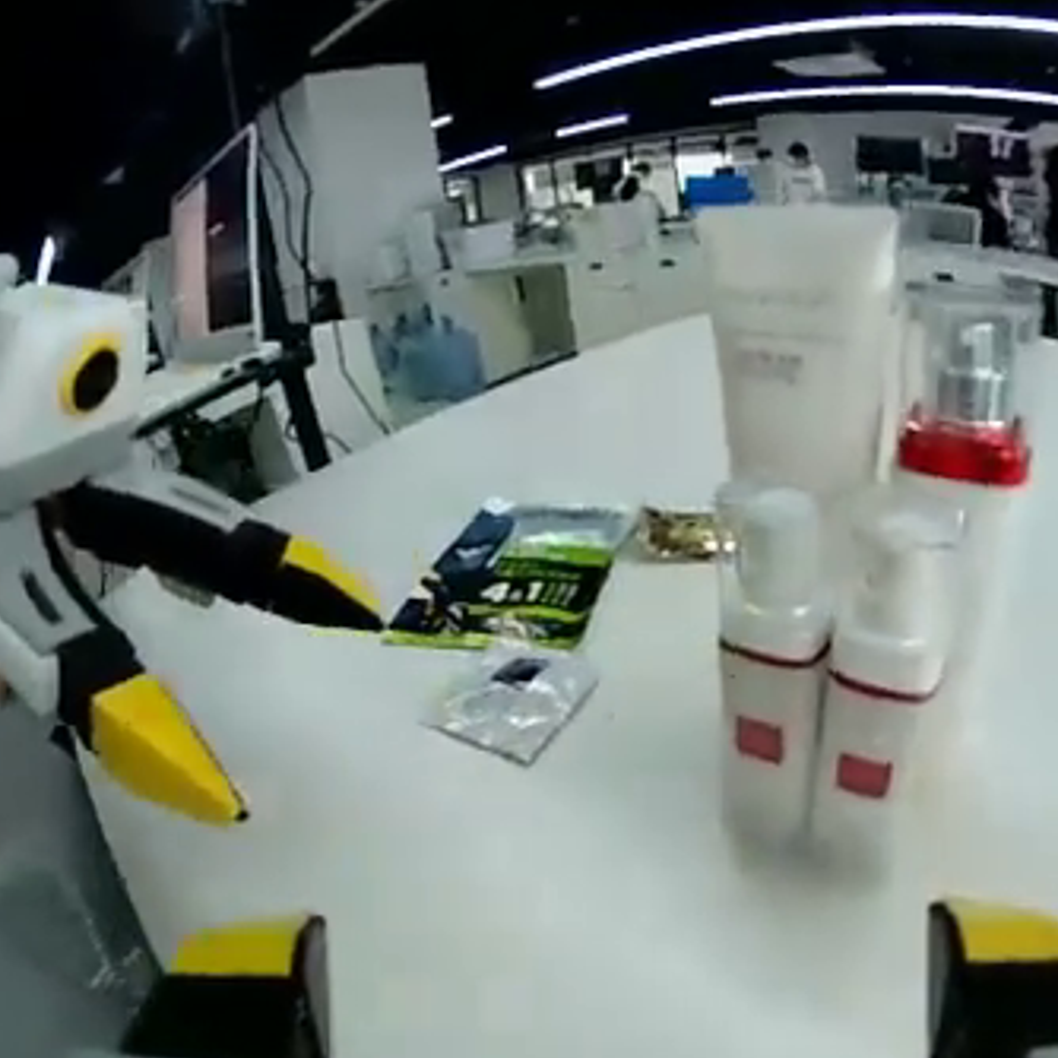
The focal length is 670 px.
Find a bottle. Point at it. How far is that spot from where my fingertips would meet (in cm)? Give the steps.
Where the fingertips would meet: at (683, 890), depth ≈ 12.8 cm
Bottle: at (771, 584), depth ≈ 15.5 cm
Ahead = object depth - fingertip depth = 15.5 - 12.8 = 2.7 cm
Right of the fingertips ≈ 2.2 cm
Down from the fingertips ≈ -6.4 cm
Distance = √(ahead² + right² + down²) = √(2.7² + 2.2² + (-6.4)²) = 7.3 cm
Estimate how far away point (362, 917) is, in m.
0.200
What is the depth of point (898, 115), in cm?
389.3
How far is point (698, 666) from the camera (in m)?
0.292
